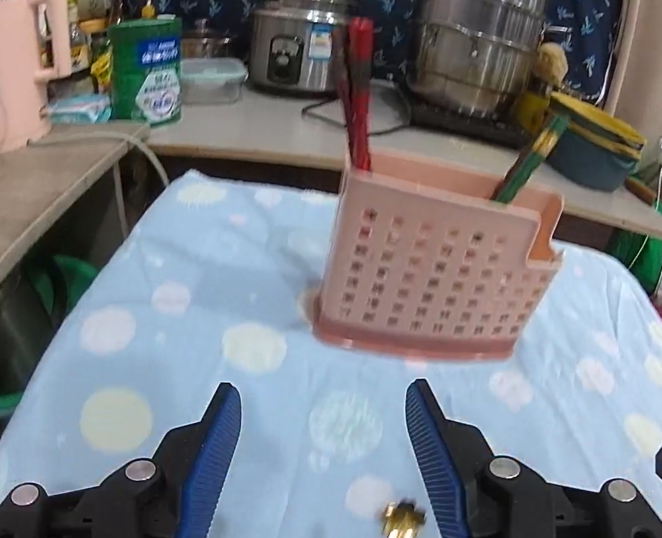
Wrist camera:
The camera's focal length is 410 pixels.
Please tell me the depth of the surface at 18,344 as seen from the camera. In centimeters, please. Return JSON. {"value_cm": 46}
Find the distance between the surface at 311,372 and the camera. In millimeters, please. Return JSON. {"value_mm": 302}
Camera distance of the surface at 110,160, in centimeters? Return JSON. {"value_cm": 47}
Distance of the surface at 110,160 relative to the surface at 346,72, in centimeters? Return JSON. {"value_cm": 36}
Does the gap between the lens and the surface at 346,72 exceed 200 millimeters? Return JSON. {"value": true}
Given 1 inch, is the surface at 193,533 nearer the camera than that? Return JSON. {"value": false}
